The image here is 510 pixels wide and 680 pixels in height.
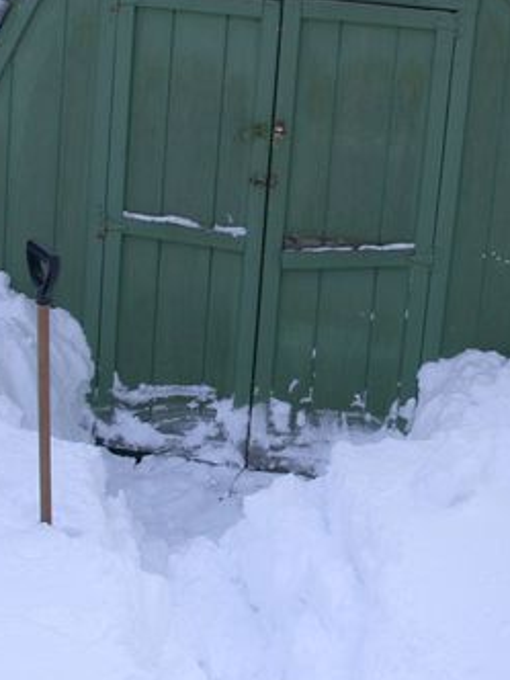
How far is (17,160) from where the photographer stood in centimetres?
572

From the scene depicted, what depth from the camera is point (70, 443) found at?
16.1ft

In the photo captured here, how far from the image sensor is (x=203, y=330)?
18.7 ft

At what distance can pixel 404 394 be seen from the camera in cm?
563

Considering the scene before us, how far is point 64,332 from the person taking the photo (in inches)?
226

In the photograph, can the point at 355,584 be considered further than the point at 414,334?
No

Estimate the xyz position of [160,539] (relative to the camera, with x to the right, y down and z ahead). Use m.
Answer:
(-0.39, 0.82, 4.82)

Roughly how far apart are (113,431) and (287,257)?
1254 millimetres

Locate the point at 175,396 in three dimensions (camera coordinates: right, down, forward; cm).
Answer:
(-40, 28, 578)

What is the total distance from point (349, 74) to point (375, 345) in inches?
51.3

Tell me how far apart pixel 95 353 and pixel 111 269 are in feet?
1.44

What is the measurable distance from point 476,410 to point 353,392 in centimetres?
79

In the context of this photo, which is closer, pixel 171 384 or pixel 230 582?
pixel 230 582

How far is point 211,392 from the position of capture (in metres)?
5.74

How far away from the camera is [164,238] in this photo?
5.59 metres

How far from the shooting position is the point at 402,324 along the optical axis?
18.4 feet

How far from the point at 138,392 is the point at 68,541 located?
6.13ft

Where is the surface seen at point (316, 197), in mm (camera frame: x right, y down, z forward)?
(291, -673, 5434)

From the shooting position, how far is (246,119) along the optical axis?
17.6 ft

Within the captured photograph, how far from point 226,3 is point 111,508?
2.33 metres
